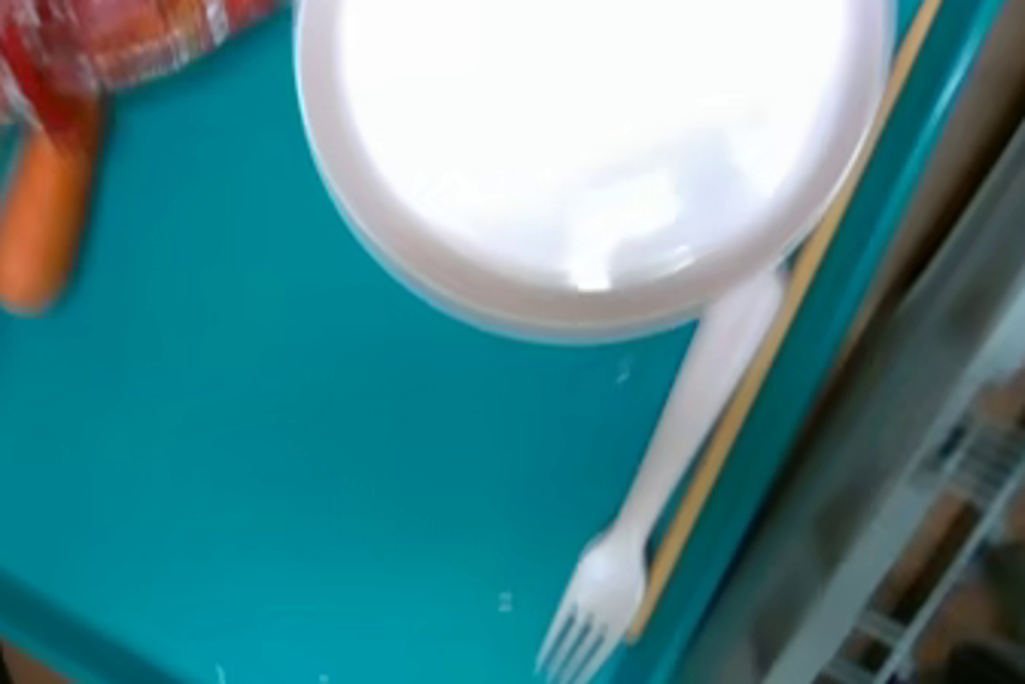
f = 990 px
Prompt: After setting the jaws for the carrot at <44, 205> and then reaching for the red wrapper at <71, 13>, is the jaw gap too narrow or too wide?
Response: too narrow

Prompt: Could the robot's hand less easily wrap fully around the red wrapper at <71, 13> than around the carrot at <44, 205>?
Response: yes

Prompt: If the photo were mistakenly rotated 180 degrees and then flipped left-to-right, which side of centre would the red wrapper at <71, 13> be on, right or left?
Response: left

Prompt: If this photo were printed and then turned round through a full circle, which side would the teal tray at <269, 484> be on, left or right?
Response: left

